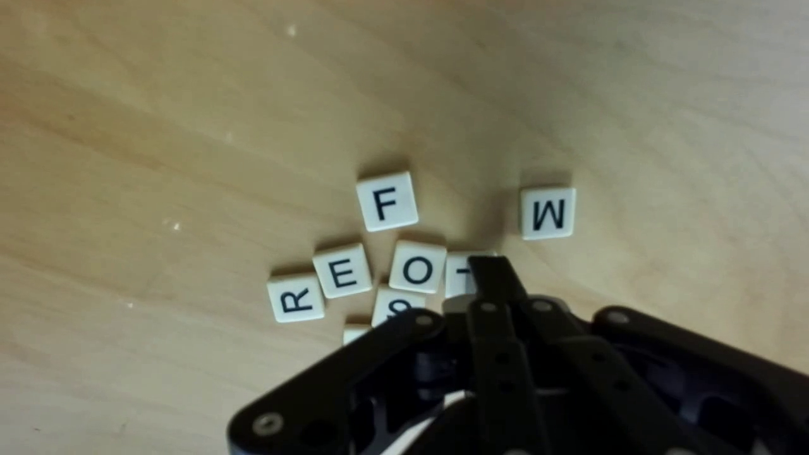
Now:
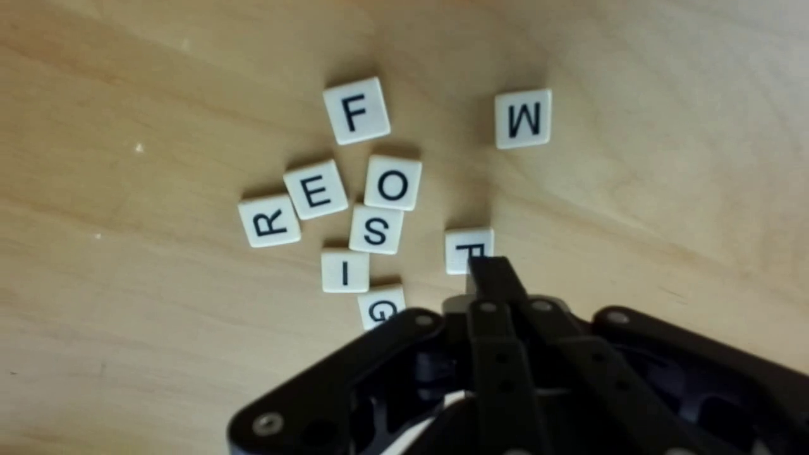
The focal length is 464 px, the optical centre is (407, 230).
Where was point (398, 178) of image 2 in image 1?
[423, 264]
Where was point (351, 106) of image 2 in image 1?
[382, 198]
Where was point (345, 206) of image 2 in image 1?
[370, 287]
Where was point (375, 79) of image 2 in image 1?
[406, 174]
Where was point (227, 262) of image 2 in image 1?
[252, 334]
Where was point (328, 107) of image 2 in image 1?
[360, 197]
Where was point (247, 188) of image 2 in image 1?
[277, 266]
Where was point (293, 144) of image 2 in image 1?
[324, 229]
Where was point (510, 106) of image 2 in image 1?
[536, 202]
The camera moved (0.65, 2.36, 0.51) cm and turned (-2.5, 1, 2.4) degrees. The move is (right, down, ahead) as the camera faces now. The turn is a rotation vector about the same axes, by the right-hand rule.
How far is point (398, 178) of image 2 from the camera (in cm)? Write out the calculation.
Same point in image 1: (423, 264)
Lens distortion: small
With the camera's turn undone = (423, 264) rotated by (2.5, -1, -2.4) degrees = (416, 243)
Shift in y = 243 - 178 = 65 px
Pixels from centre = 243 - 230 = 13 px
Depth = (focal length * move down - pixels from centre * move ahead) / shift = (464 * 2.36 - 13 * 0.51) / 65 = (1095.04 - 6.63) / 65 = 1088.41 / 65 = 16.7 cm
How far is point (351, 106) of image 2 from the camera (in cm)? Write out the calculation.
Same point in image 1: (382, 198)
Lens distortion: small
With the camera's turn undone = (382, 198) rotated by (2.5, -1, -2.4) degrees = (372, 179)
Shift in y = 179 - 106 = 73 px
Pixels from centre = 179 - 230 = -51 px
Depth = (focal length * move down - pixels from centre * move ahead) / shift = (464 * 2.36 - (-51) * 0.51) / 73 = (1095.04 - (-26.01)) / 73 = 1121.05 / 73 = 15.4 cm
